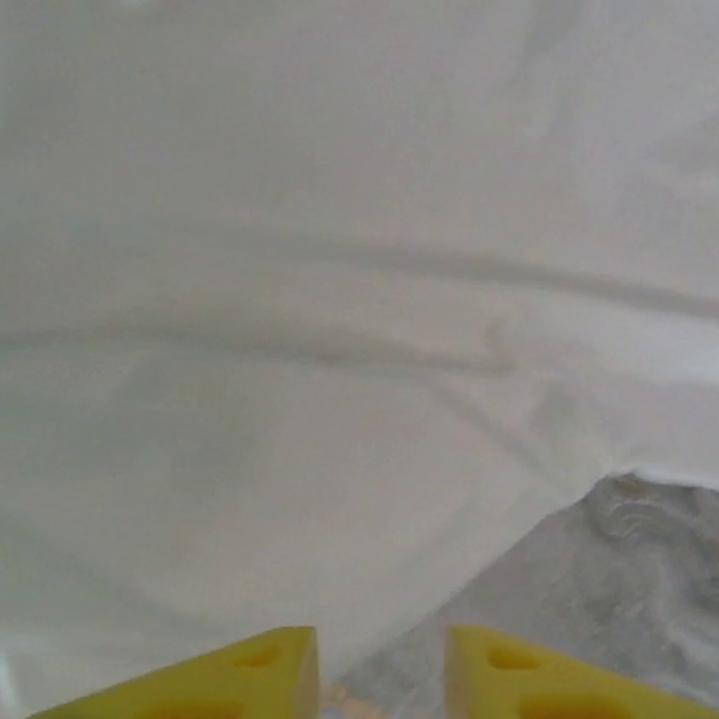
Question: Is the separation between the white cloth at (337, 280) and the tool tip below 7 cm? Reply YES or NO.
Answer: NO

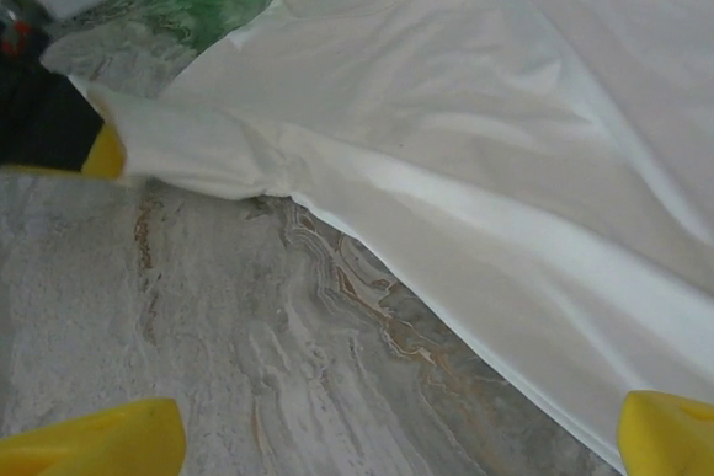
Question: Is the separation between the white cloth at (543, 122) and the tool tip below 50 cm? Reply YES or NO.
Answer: YES

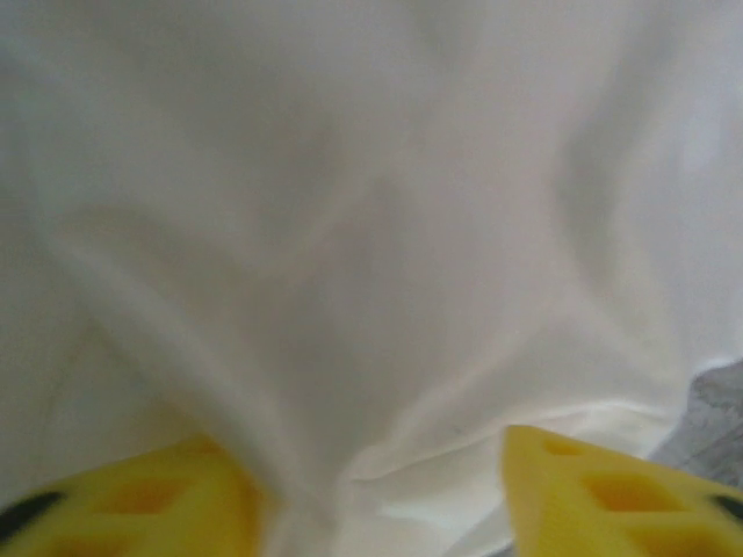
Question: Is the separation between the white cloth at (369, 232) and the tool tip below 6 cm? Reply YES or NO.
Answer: YES

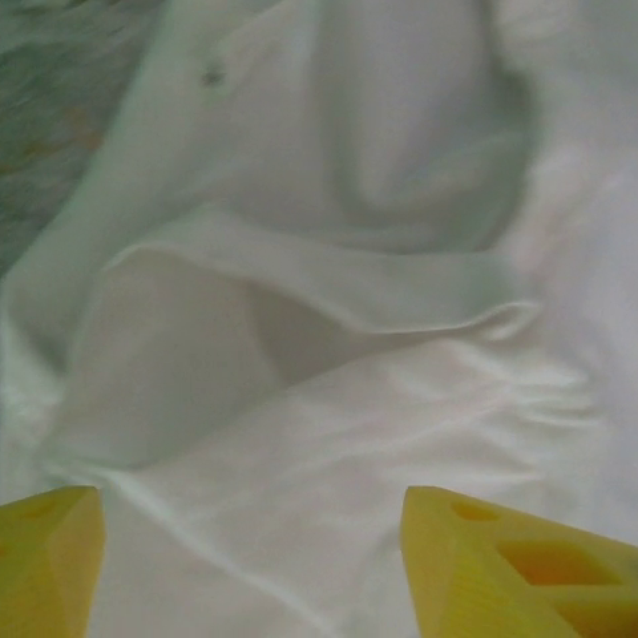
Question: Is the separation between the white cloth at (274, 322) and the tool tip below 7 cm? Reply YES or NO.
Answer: YES

